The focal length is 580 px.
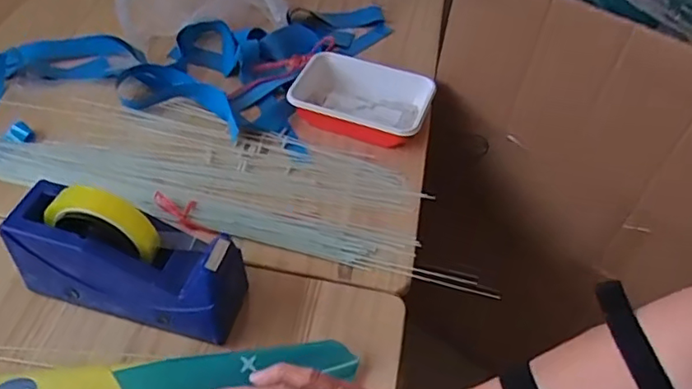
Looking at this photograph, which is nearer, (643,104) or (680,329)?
(680,329)

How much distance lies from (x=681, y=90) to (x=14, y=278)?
29.02 inches

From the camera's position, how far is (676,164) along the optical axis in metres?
0.605

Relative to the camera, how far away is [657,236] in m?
0.679

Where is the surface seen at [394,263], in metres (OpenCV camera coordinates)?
(0.050, 0.071, 0.597)

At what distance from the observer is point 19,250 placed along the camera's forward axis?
497 mm

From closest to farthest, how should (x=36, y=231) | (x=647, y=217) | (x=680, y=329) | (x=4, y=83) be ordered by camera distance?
(x=680, y=329), (x=36, y=231), (x=647, y=217), (x=4, y=83)

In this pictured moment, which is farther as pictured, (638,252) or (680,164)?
(638,252)

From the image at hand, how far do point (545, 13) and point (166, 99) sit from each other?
1.565ft

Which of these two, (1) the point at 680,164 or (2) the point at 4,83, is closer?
(1) the point at 680,164

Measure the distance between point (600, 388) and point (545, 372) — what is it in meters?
0.039

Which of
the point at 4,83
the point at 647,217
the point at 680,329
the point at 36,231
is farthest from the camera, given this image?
the point at 4,83

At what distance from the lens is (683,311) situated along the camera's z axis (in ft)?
1.155

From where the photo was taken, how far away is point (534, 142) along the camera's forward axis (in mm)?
736

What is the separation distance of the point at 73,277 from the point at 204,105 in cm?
30.5

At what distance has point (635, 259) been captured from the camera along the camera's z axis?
71.3 centimetres

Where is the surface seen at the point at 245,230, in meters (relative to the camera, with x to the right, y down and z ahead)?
(-0.107, 0.038, 0.610)

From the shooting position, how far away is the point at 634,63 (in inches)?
25.12

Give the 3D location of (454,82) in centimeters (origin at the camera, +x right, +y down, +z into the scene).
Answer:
(15.8, -16.4, 84.9)

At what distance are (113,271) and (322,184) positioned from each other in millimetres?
261

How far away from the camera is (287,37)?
825 millimetres

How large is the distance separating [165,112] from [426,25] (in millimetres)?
400

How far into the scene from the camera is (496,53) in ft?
2.520
